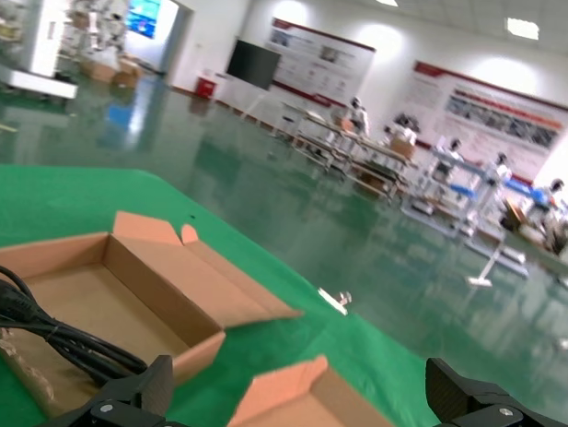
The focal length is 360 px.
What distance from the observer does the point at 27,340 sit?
1.247 ft

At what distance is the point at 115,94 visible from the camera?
521.8cm

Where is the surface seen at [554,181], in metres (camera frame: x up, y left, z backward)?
(0.413, -3.462, -4.527)

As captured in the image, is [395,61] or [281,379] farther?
[395,61]

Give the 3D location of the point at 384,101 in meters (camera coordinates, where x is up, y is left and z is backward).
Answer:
(1.783, -1.607, -5.763)

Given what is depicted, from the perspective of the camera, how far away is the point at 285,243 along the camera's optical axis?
269.7cm

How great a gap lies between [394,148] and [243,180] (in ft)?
7.664

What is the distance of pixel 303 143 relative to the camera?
19.943ft

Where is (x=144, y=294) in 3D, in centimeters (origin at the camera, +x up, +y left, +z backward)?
(-11.3, 19.3, -50.1)

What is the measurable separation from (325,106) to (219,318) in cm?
613.8

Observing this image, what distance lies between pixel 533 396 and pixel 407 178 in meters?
3.481

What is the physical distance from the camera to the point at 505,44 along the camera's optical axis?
499.6 cm

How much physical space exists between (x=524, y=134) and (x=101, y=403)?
585.0cm

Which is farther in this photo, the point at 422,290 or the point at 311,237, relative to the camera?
the point at 311,237

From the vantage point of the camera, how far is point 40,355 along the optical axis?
370 millimetres

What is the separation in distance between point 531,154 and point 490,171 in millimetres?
886

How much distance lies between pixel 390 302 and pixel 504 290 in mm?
1640

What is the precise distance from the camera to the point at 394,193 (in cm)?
503.3

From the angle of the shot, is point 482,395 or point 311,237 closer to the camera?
point 482,395

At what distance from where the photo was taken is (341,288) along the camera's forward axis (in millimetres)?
2346

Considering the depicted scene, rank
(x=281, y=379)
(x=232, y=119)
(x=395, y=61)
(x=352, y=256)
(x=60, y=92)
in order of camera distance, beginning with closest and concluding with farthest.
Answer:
(x=281, y=379) → (x=352, y=256) → (x=60, y=92) → (x=395, y=61) → (x=232, y=119)

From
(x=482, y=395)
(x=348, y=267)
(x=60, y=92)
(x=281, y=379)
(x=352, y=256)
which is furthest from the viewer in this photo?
(x=60, y=92)

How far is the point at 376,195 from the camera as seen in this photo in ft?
16.609
